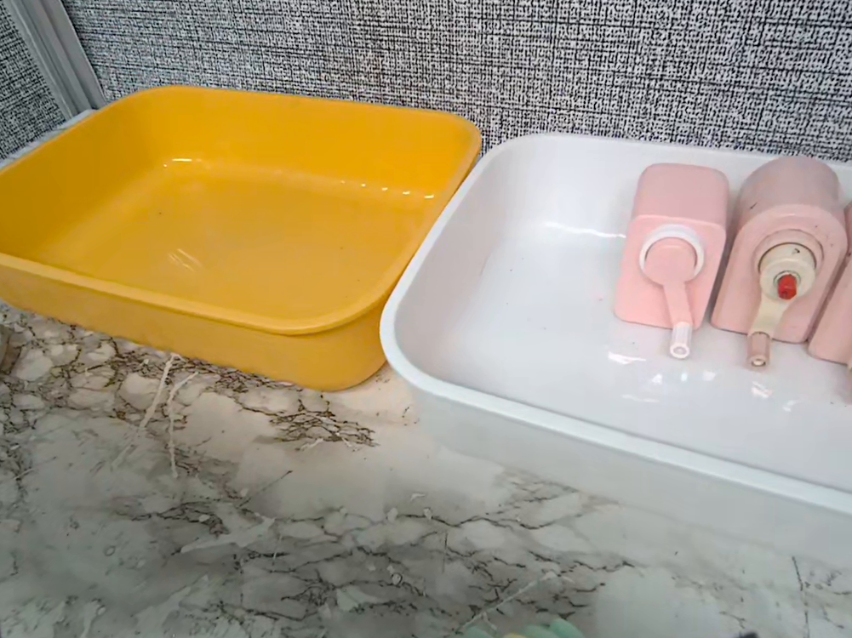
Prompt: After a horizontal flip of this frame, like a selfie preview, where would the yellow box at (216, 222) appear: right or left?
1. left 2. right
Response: 2.

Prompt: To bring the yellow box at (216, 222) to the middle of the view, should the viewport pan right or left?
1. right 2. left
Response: 2.

